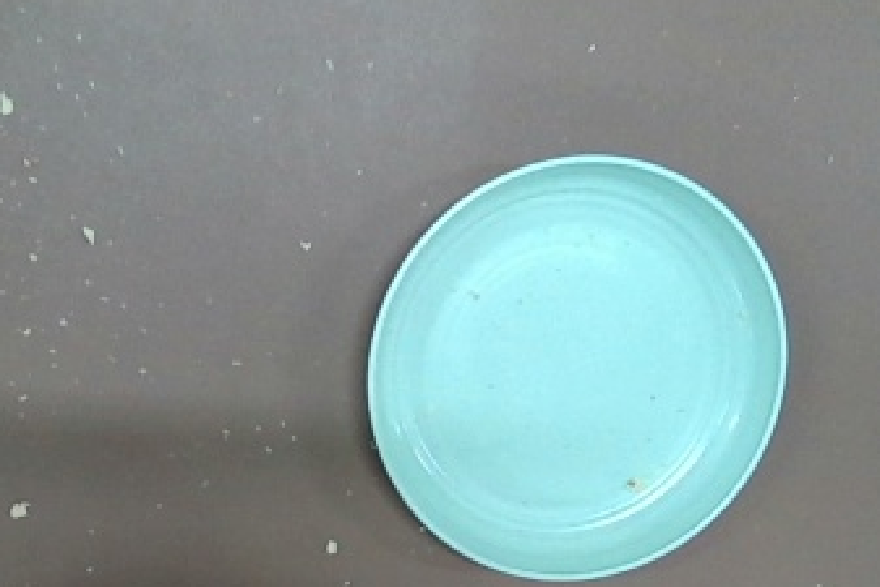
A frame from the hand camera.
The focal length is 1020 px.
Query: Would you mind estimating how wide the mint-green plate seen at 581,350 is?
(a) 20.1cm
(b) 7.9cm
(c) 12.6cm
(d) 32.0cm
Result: (a) 20.1cm
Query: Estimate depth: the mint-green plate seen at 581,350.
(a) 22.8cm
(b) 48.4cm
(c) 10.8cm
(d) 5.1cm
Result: (b) 48.4cm
